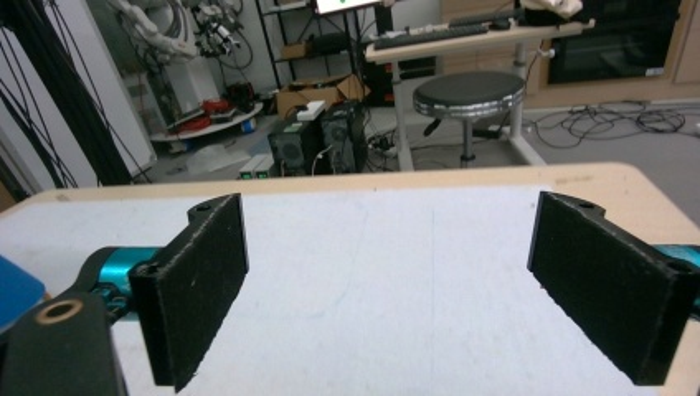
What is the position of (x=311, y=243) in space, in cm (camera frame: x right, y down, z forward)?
(-4.1, 4.8, 37.5)

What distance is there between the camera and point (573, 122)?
210.3cm

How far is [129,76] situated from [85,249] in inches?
111.34

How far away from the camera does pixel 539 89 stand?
2.312 meters

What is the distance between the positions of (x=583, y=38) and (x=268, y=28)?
8.055ft

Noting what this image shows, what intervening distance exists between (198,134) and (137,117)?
55.8cm

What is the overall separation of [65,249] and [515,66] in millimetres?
1833

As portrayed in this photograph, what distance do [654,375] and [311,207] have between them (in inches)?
15.35

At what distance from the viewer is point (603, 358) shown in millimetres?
222

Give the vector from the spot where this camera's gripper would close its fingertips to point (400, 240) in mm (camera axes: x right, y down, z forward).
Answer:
(40, 36, 242)

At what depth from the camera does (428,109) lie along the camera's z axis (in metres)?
1.021

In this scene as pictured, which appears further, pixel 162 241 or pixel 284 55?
pixel 284 55

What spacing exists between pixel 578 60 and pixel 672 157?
0.873m

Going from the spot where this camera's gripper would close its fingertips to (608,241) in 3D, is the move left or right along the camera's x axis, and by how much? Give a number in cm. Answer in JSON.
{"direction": "right", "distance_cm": 4.4}

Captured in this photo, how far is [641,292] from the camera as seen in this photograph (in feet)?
0.215

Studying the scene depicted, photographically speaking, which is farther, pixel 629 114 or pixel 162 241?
pixel 629 114

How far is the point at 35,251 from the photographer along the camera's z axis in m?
0.459

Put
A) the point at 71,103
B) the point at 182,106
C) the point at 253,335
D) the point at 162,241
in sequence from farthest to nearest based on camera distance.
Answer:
the point at 182,106 → the point at 71,103 → the point at 162,241 → the point at 253,335

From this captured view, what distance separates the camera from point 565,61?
7.234ft

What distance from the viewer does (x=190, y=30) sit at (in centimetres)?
279.4

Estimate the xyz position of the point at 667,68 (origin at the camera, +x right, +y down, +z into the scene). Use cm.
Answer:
(185.0, -75.2, 208.0)

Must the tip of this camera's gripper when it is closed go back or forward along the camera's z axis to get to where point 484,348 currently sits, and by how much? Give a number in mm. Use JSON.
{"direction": "forward", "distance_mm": 127}

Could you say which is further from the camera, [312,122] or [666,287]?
[312,122]

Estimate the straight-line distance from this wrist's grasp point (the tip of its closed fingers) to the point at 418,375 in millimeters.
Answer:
165

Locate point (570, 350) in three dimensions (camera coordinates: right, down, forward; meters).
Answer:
(0.141, 0.099, 0.229)

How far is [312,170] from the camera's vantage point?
1761 mm

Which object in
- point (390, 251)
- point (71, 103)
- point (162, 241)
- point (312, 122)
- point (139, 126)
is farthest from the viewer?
point (139, 126)
